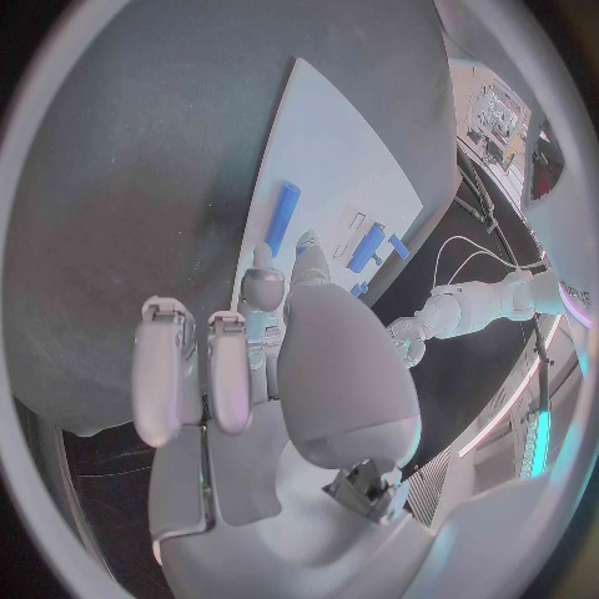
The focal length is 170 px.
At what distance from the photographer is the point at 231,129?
0.07 m

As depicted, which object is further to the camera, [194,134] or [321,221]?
[321,221]

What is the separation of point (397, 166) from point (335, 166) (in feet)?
0.37

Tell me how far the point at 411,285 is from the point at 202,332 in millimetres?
864

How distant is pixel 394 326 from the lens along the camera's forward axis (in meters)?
0.41

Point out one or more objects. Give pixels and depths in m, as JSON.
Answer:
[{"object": "bar", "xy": [282, 219], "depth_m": 0.117}]

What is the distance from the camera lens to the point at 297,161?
0.11m

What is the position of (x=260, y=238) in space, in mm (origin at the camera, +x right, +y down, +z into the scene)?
(-28, -40, 136)

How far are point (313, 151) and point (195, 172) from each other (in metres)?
0.08

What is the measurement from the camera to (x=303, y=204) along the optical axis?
0.448ft

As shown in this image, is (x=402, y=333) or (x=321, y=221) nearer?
(x=321, y=221)

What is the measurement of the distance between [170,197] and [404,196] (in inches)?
12.15

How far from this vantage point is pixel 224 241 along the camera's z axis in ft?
0.41

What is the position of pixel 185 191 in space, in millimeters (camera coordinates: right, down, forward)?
(-66, -52, 81)

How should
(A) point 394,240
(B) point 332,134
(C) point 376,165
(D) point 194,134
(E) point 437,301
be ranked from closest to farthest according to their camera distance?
(D) point 194,134 → (B) point 332,134 → (C) point 376,165 → (A) point 394,240 → (E) point 437,301

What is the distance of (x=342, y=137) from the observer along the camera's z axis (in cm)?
10.7

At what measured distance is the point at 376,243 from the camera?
0.661ft

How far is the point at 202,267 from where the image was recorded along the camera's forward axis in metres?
0.13
